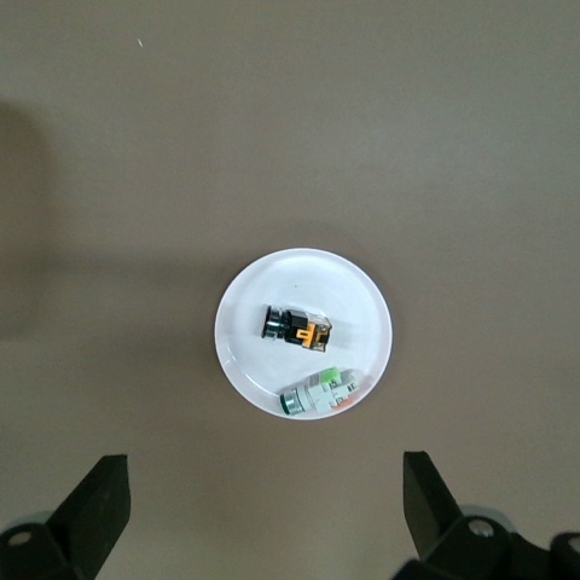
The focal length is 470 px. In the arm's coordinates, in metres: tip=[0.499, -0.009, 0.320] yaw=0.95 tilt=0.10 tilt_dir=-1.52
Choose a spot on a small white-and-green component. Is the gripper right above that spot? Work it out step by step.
Small white-and-green component: at (318, 393)
Spot straight below the gripper: (307, 292)
Gap right in the image ≈ 0.012 m
Gap up in the image ≈ -0.099 m
Image right, in the arm's axes = (cos(yaw), sin(yaw)) = (cos(0.95), sin(0.95)) = (0.582, 0.813)
Image up, in the arm's axes = (-sin(yaw), cos(yaw)) = (-0.813, 0.582)
Move = gap right × image right + gap up × image up = 0.012 × (0.582, 0.813) + (-0.099) × (-0.813, 0.582) = (0.087, -0.048) m
New position = tip + move = (0.499, -0.009) + (0.087, -0.048) = (0.586, -0.057) m
Length of the move = √(0.087² + (-0.048)²) = 0.099 m
Lined up (within 0.02 m)? 0.099 ≥ 0.02, so no
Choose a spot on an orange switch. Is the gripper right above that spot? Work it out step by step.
Orange switch: at (297, 326)
Spot straight below the gripper: (307, 292)
Gap right in the image ≈ -0.008 m
Gap up in the image ≈ -0.028 m
Image right, in the arm's axes = (cos(yaw), sin(yaw)) = (cos(0.95), sin(0.95)) = (0.582, 0.813)
Image up, in the arm's axes = (-sin(yaw), cos(yaw)) = (-0.813, 0.582)
Move = gap right × image right + gap up × image up = -0.008 × (0.582, 0.813) + (-0.028) × (-0.813, 0.582) = (0.018, -0.023) m
New position = tip + move = (0.499, -0.009) + (0.018, -0.023) = (0.517, -0.032) m
Length of the move = √(0.018² + (-0.023)²) = 0.029 m
Lined up (within 0.02 m)? 0.029 ≥ 0.02, so no
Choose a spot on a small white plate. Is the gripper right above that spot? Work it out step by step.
Small white plate: at (355, 311)
Spot straight below the gripper: (307, 292)
Gap right in the image ≈ 0.050 m
Gap up in the image ≈ -0.018 m
Image right, in the arm's axes = (cos(yaw), sin(yaw)) = (cos(0.95), sin(0.95)) = (0.582, 0.813)
Image up, in the arm's axes = (-sin(yaw), cos(yaw)) = (-0.813, 0.582)
Move = gap right × image right + gap up × image up = 0.050 × (0.582, 0.813) + (-0.018) × (-0.813, 0.582) = (0.044, 0.030) m
New position = tip + move = (0.499, -0.009) + (0.044, 0.030) = (0.543, 0.021) m
Length of the move = √(0.044² + 0.030²) = 0.053 m
Lined up (within 0.02 m)? 0.053 ≥ 0.02, so no
